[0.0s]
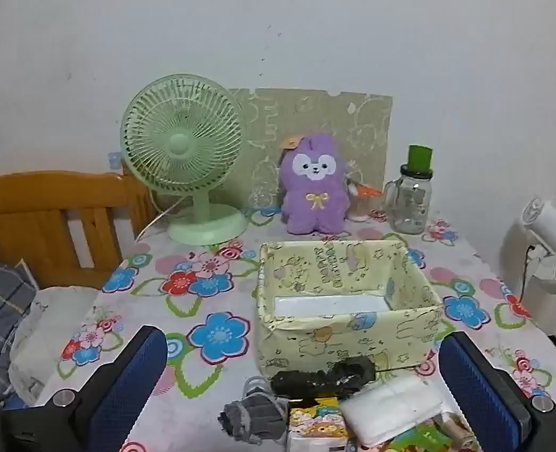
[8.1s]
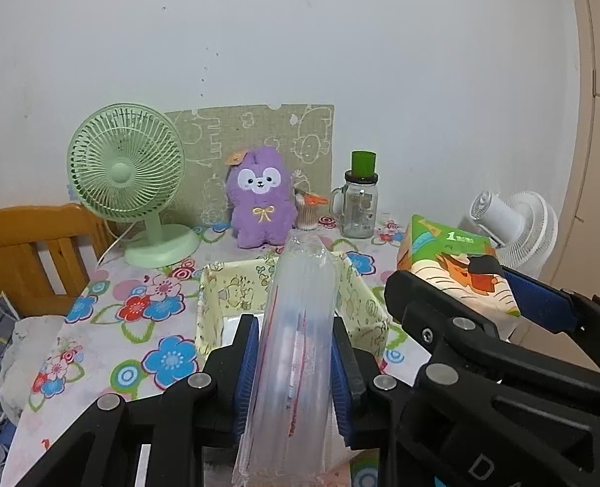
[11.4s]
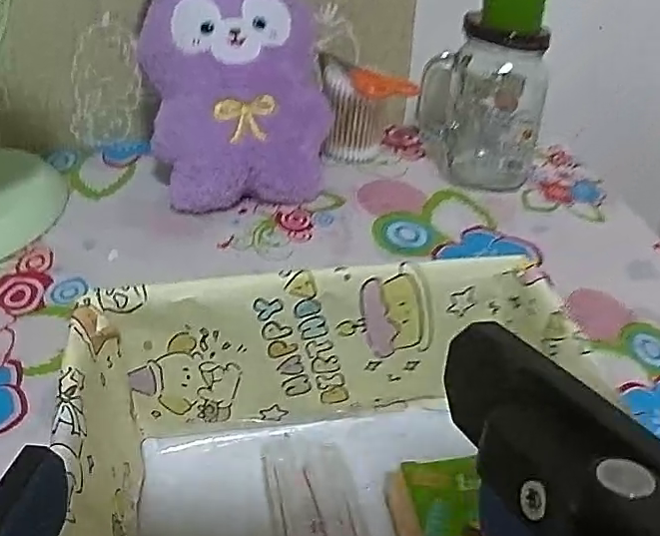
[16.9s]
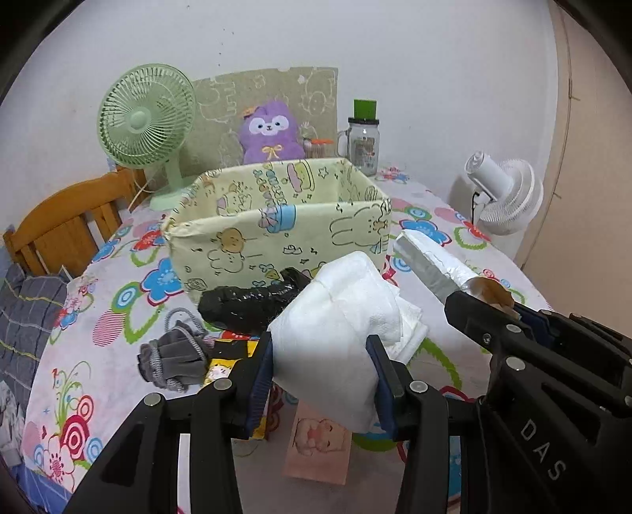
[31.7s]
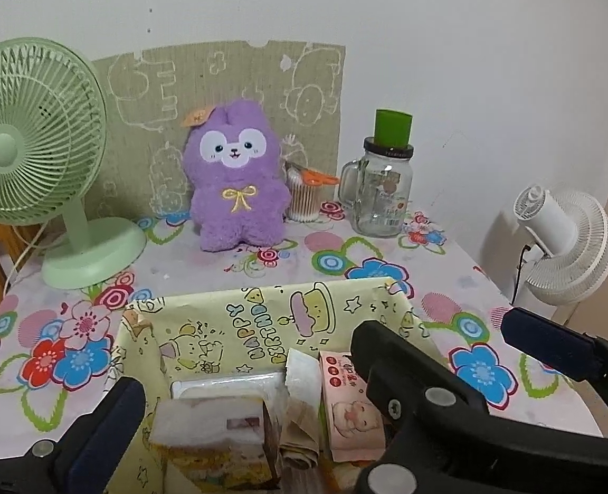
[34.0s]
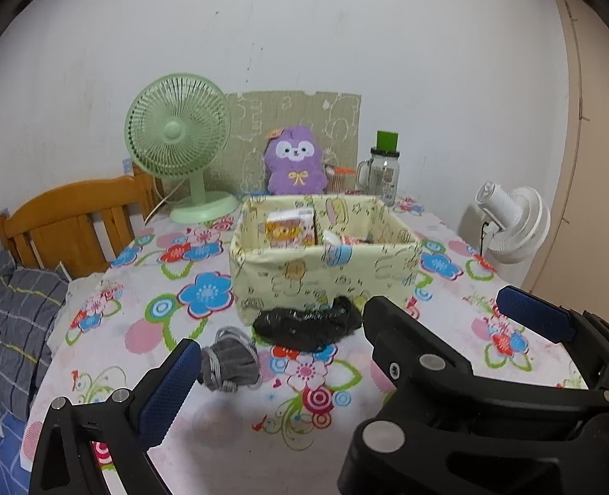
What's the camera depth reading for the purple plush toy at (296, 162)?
Around 0.581 metres
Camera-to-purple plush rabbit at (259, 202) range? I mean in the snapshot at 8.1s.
Around 0.618 metres
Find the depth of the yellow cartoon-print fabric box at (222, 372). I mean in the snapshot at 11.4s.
Around 0.260 metres
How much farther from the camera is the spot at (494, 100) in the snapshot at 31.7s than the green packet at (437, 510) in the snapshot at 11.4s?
0.335 metres
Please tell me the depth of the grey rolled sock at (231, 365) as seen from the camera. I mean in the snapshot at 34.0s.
Around 0.199 metres
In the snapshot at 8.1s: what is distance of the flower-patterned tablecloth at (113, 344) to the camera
Around 0.372 metres
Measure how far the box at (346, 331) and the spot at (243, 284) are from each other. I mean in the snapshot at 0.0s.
Around 0.242 metres
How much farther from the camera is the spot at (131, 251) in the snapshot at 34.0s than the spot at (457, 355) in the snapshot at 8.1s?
0.364 metres
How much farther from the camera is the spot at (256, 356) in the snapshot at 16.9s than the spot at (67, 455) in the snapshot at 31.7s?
0.043 metres
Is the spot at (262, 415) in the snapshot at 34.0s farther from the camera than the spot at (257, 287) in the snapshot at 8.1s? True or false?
False
